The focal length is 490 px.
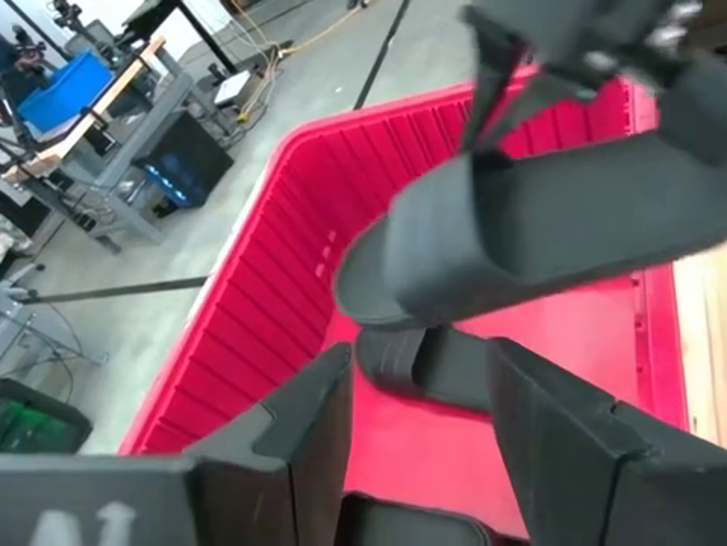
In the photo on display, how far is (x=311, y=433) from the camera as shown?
0.07 m

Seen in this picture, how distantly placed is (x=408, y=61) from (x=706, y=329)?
3.04 metres

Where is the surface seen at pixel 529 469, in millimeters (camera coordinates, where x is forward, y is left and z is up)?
(83, -29, -34)

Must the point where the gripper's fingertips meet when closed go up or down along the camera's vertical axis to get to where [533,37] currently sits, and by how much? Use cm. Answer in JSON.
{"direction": "up", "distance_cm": 12.3}

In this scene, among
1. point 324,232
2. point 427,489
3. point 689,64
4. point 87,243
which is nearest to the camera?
point 689,64

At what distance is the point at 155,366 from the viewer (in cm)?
249.3

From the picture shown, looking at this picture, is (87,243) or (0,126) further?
(87,243)

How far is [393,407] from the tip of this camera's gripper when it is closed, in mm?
496

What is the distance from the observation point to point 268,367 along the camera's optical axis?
586 mm

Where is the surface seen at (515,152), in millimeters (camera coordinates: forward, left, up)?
(576, -181, 143)

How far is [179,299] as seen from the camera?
277.6 cm

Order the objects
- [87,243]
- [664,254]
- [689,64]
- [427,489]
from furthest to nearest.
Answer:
[87,243], [427,489], [664,254], [689,64]

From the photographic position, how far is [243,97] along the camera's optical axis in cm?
399.5

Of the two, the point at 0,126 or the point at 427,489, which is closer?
the point at 427,489

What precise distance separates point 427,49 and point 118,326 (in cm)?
255.5

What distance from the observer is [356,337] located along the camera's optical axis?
0.65 m

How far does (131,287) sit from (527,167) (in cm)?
330.4

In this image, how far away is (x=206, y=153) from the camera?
3408 mm

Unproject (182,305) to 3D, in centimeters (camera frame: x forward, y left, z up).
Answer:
(272.2, 99.3, -17.9)

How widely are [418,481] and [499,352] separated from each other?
46.6 cm

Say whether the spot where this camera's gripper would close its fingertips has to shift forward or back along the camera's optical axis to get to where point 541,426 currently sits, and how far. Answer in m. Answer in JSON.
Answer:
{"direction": "back", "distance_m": 0.032}

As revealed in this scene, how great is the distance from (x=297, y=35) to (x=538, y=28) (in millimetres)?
4845

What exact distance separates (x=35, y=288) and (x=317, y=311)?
428.1cm

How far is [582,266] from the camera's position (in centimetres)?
26.0

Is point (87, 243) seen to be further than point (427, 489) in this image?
Yes

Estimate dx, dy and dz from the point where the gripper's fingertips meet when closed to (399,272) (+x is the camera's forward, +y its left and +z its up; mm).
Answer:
(179, -8, 20)

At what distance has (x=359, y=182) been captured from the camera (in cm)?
69.1
